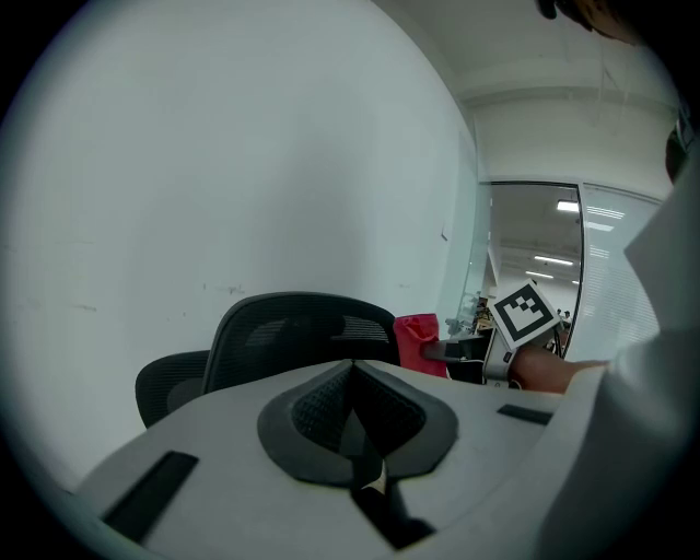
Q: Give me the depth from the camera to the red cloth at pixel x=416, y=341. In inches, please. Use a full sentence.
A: The camera is separated from the red cloth at pixel x=416, y=341 by 9.6 in.
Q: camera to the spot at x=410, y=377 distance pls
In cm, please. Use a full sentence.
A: The spot at x=410, y=377 lies at roughly 8.1 cm from the camera.
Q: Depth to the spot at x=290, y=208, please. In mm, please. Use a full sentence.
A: The distance between the lens and the spot at x=290, y=208 is 282 mm.
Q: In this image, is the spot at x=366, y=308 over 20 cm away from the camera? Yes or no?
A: Yes.
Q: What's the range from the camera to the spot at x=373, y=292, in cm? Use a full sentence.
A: The camera sees the spot at x=373, y=292 at a depth of 45.7 cm.
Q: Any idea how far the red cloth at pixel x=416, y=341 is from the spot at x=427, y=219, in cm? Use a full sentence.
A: distance from the red cloth at pixel x=416, y=341 to the spot at x=427, y=219 is roughly 51.6 cm
